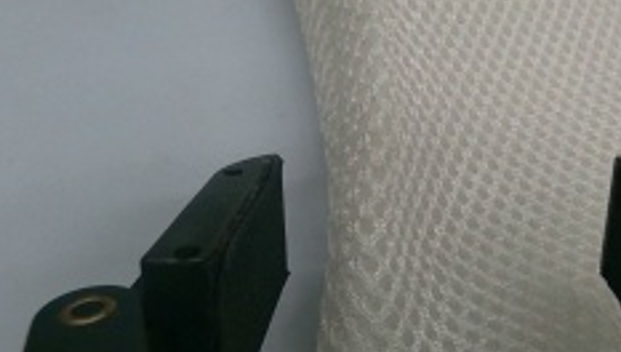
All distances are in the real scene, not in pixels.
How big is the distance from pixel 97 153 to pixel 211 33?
42 millimetres

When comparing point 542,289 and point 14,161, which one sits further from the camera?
point 14,161

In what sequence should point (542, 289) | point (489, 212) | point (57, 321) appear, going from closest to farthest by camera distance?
point (57, 321)
point (542, 289)
point (489, 212)

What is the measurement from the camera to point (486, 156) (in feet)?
0.45

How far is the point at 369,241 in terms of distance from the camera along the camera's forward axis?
0.322ft

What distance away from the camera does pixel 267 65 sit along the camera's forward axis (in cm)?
14.8

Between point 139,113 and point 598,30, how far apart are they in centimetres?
12.6

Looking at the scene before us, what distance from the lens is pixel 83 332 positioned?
0.07 meters

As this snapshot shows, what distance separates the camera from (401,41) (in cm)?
15.2

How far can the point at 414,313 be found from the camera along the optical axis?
95 millimetres

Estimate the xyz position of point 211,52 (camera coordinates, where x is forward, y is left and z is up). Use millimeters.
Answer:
(150, 24, 31)

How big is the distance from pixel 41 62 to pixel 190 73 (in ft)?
0.12

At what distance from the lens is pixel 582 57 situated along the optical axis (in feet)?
0.50

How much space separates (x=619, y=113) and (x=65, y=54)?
14.1cm

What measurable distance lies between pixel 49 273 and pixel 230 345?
0.06 metres

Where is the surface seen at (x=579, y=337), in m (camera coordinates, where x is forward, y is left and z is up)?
(0.094, -0.046, -0.028)

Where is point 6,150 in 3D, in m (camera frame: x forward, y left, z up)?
(0.136, 0.065, 0.006)

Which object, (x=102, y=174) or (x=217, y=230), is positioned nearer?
(x=217, y=230)

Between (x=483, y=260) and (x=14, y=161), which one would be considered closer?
(x=483, y=260)

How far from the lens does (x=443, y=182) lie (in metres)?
0.13

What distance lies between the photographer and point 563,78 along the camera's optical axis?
14.8 cm

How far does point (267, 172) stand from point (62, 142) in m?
0.06

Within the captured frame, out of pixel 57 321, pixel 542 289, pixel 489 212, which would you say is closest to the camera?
pixel 57 321
